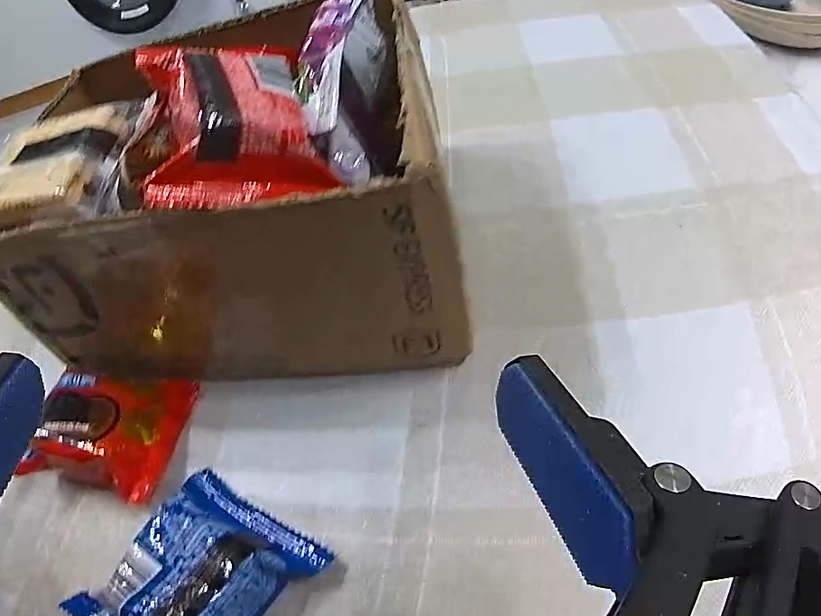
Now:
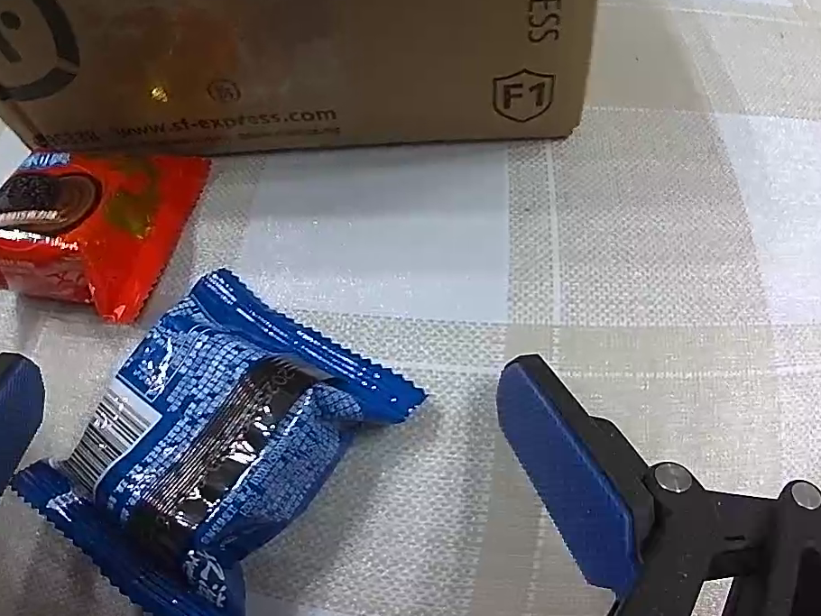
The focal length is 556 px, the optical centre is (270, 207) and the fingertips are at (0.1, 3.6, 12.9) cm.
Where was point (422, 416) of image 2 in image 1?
[332, 570]
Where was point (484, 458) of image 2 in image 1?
[375, 597]
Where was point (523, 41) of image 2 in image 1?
[408, 312]
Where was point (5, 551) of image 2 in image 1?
out of view
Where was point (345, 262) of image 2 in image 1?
[289, 466]
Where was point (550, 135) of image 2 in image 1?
[448, 362]
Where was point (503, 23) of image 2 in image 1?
[390, 304]
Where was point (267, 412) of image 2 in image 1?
[227, 565]
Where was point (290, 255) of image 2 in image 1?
[251, 461]
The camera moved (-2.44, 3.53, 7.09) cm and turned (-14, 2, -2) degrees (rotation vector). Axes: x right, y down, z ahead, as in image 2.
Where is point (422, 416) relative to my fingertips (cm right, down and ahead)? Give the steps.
Match in image 1: (332, 570)
Lens distortion: large, but it has little effect on this depth
Without the rotation = (332, 570) rotated by (14, -2, 2) degrees = (297, 401)
Parallax in x = 297 - 422 = -125 px
Pixels from centre = 297 - 270 = 27 px
Depth = (focal length · move right - pixels from centre · move ahead) / parallax = (556 · (-2.44) - 27 · 7.09) / (-125) = (-1356.64 - 191.43) / (-125) = -1548.07 / (-125) = 12.4 cm
Right of the camera ≈ 3.7 cm
Down from the camera ≈ 5.0 cm
From the fingertips = (right, down, depth) - fingertips = (3.7, 5.0, 12.4) - (0.1, 3.6, 12.9) = (3.6, 1.4, -0.5) cm
Between the fingers? maybe
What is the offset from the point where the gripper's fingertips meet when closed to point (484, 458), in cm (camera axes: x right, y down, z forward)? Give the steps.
Match in image 1: (375, 597)
Lens distortion: large, but it has little effect on this depth
Without the rotation = (375, 597) rotated by (14, -2, 2) degrees = (334, 422)
Parallax in x = 334 - 484 = -150 px
Pixels from centre = 334 - 270 = 64 px
Depth = (focal length · move right - pixels from centre · move ahead) / parallax = (556 · (-2.44) - 64 · 7.09) / (-150) = (-1356.64 - 453.76) / (-150) = -1810.4 / (-150) = 12.1 cm
Right of the camera ≈ 5.4 cm
Down from the camera ≈ 6.3 cm
From the fingertips = (right, down, depth) - fingertips = (5.4, 6.3, 12.1) - (0.1, 3.6, 12.9) = (5.3, 2.7, -0.8) cm
Between the fingers? no
